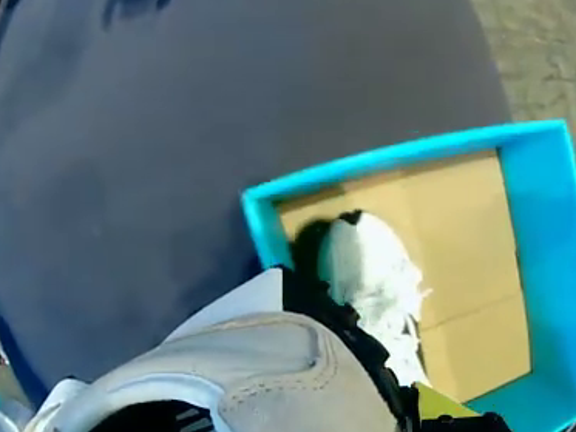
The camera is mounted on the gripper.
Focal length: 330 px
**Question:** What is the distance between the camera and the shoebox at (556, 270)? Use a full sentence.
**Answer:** From the viewpoint of this photo, the shoebox at (556, 270) is 0.272 meters away.

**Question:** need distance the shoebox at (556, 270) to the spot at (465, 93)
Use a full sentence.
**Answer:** From the shoebox at (556, 270) to the spot at (465, 93) it is 0.256 meters.

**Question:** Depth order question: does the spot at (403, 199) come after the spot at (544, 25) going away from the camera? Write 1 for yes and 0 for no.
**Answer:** 0

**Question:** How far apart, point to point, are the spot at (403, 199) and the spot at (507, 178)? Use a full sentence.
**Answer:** The spot at (507, 178) lies at a distance from the spot at (403, 199) of about 0.142 meters.

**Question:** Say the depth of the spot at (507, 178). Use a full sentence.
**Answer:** The spot at (507, 178) lies at roughly 0.342 meters from the camera.

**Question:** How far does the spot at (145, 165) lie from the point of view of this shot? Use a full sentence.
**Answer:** The spot at (145, 165) is at a depth of 0.394 meters.

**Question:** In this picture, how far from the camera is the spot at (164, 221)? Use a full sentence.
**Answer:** The camera is separated from the spot at (164, 221) by 0.393 meters.

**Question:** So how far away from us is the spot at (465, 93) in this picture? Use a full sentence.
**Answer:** The spot at (465, 93) sits 0.361 meters from the camera.

